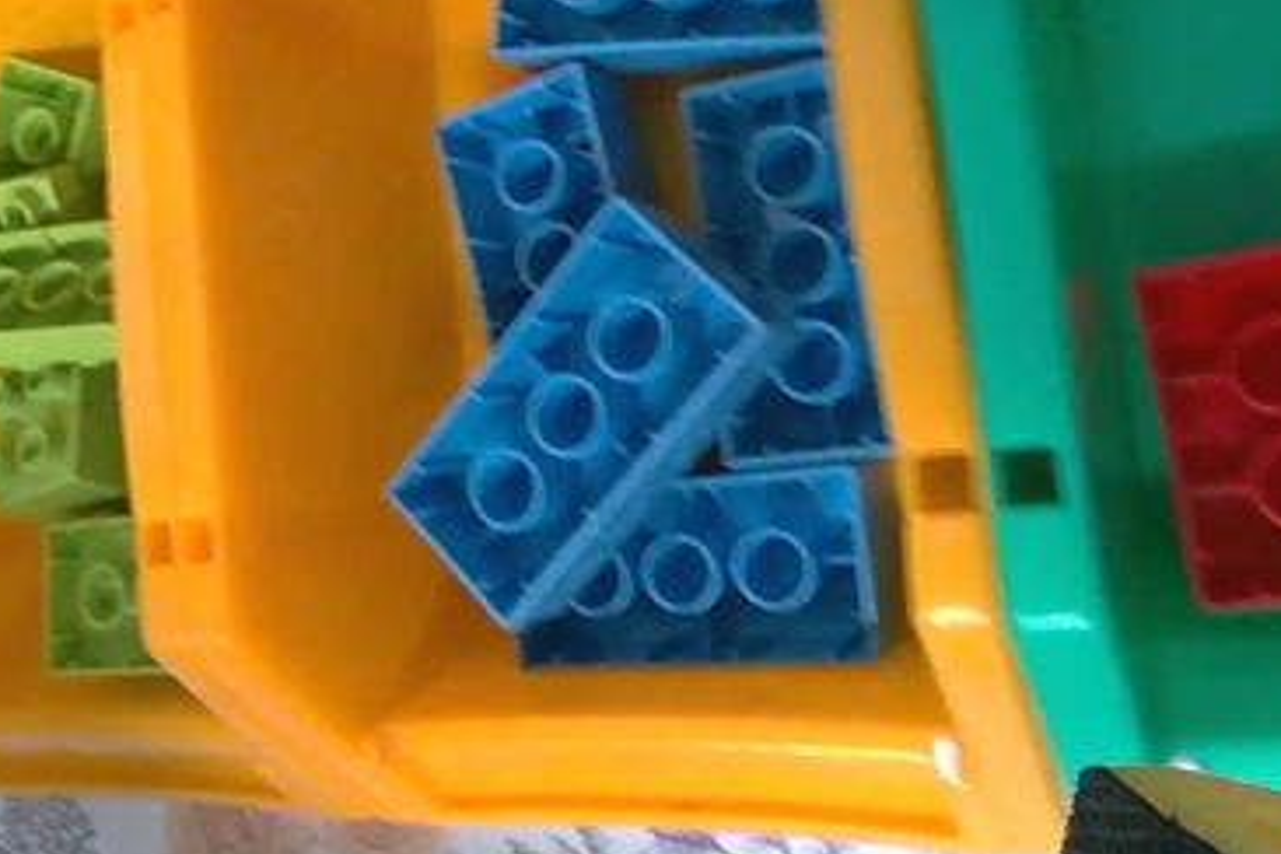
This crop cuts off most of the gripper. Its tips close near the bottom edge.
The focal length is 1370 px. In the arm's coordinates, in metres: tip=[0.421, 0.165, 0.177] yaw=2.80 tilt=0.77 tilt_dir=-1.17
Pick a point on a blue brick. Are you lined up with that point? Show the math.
Blue brick: at (614, 383)
Where the gripper would land if lowered vertically: (972, 604)
Error right in the picture ≈ -0.042 m
Error up in the picture ≈ 0.037 m
Picture right, in the arm's axes = (cos(yaw), sin(yaw)) = (cos(2.80), sin(2.80)) = (-0.942, 0.335)
Picture up, in the arm's axes = (-sin(yaw), cos(yaw)) = (-0.335, -0.942)
Move = error right × picture right + error up × picture up = -0.042 × (-0.942, 0.335) + 0.037 × (-0.335, -0.942) = (0.027, -0.049) m
New position = tip + move = (0.421, 0.165) + (0.027, -0.049) = (0.448, 0.116) m
Distance to move = √(0.027² + (-0.049)²) = 0.056 m
Lined up (within 0.02 m)? 0.056 ≥ 0.02, so no
